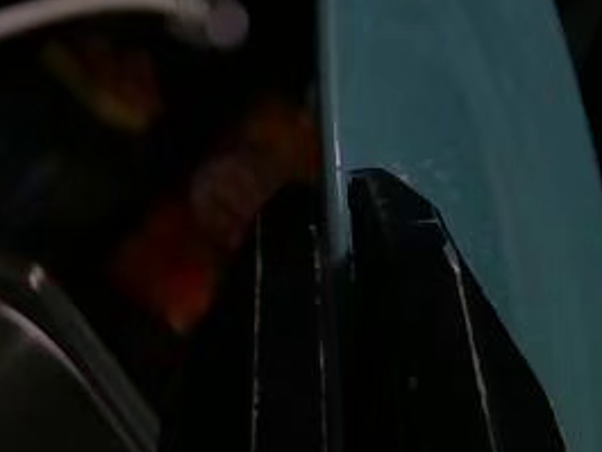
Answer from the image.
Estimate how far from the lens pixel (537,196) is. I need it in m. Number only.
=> 0.227
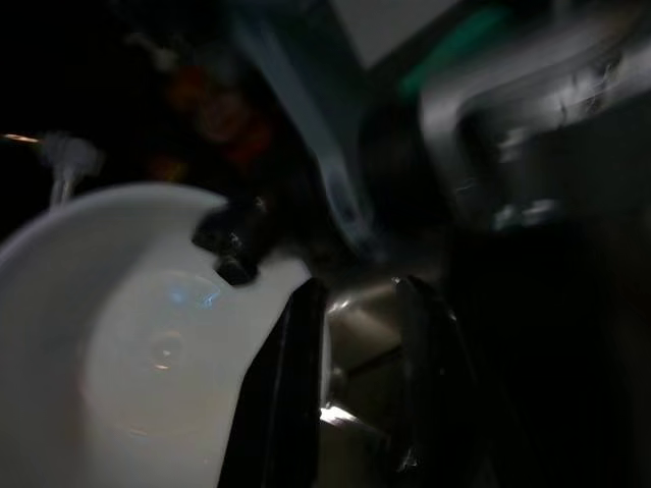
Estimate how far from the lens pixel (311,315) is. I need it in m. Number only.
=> 0.090
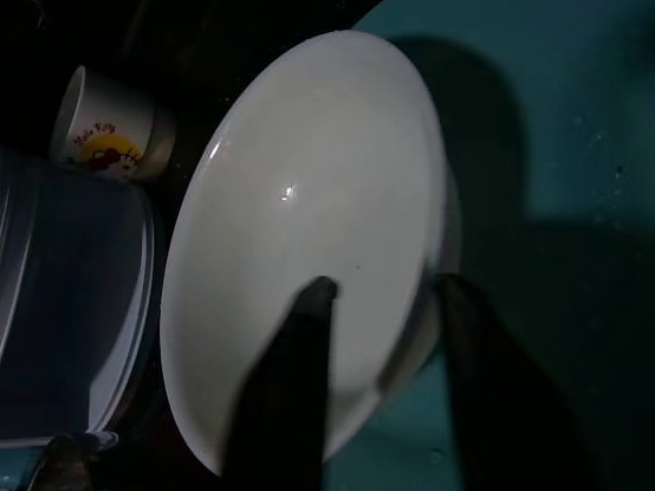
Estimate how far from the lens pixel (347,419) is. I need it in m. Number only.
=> 0.117
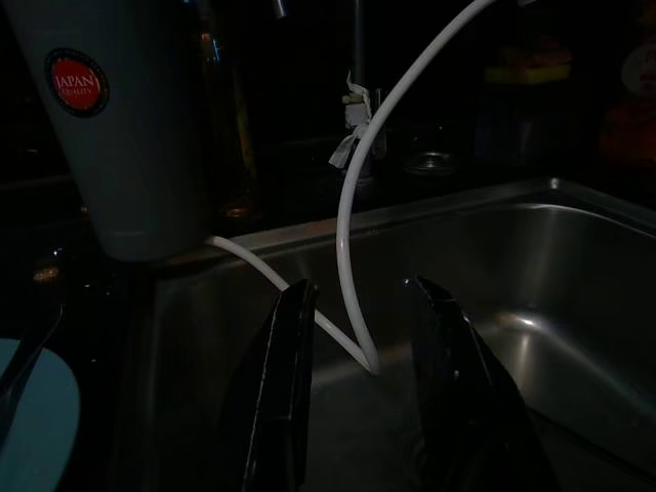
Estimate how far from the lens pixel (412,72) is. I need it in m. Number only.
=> 0.350
